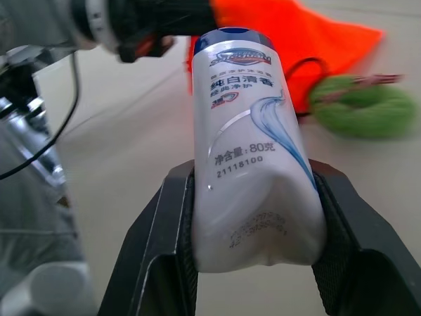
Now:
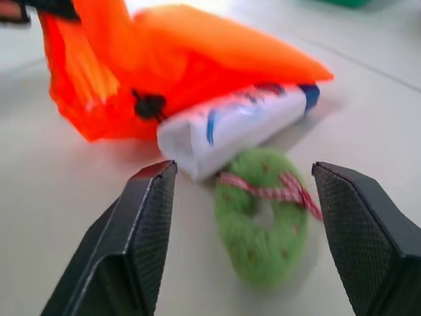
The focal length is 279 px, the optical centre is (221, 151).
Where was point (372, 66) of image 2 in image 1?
[383, 16]
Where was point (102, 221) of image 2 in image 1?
on the gripper
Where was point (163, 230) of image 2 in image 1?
on the gripper
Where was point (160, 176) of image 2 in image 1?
on the gripper
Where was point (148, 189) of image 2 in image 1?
on the gripper
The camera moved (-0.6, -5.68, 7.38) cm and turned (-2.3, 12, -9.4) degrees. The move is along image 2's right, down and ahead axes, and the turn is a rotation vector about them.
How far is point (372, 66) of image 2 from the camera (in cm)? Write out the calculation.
Same point in image 1: (383, 16)
Lens distortion: small
Corrected for the turn = (383, 16) rotated by (2.3, -12, 9.4) degrees = (333, 38)
Parallax in x = 333 - 372 = -39 px
Pixels from centre = 333 - 221 = 112 px
Depth = (focal length * move right - pixels from centre * move ahead) / parallax = (279 * (-0.6) - 112 * 7.38) / (-39) = (-167.4 - 826.56) / (-39) = -993.96 / (-39) = 25.5 cm
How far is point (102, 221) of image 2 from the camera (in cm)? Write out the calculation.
Same point in image 1: it moves with the camera, so can't triangulate
Depth ≈ 6.6 cm
